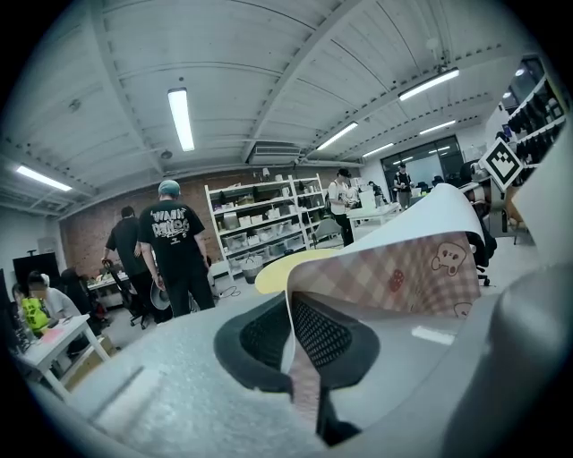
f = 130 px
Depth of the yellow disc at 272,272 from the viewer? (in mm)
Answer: 852
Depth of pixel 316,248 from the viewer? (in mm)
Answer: 2051
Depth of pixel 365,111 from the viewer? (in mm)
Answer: 2096
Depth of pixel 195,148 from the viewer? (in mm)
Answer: 2299
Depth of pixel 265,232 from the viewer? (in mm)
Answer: 2878
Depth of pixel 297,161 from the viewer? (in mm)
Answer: 3551
